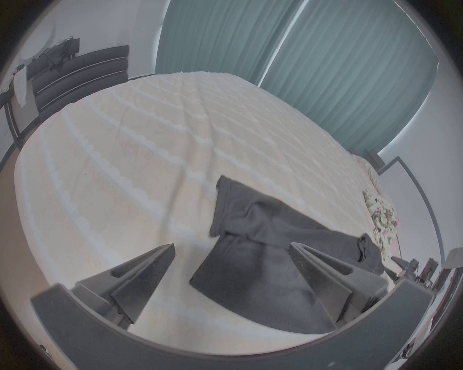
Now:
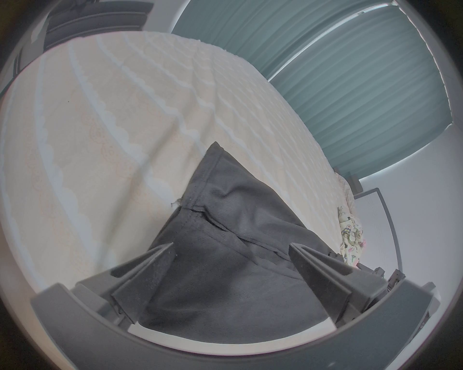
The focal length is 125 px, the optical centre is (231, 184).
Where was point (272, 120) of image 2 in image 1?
[272, 128]
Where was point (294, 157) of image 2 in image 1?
[302, 158]
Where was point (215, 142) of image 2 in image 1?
[222, 175]
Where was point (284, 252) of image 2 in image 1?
hidden
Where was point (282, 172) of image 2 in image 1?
[293, 179]
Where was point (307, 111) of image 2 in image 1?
[305, 101]
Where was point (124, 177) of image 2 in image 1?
[153, 231]
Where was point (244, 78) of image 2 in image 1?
[234, 95]
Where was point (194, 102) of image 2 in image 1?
[193, 143]
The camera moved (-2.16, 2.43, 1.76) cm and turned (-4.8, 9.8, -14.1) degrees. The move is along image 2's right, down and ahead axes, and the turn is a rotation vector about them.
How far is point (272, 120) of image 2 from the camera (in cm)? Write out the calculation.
In image 1: (272, 128)
Lens distortion: too large to triangulate
Estimated depth ~ 39.6 cm
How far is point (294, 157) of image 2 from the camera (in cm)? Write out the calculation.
In image 1: (302, 158)
Lens distortion: too large to triangulate
Estimated depth ~ 37.5 cm
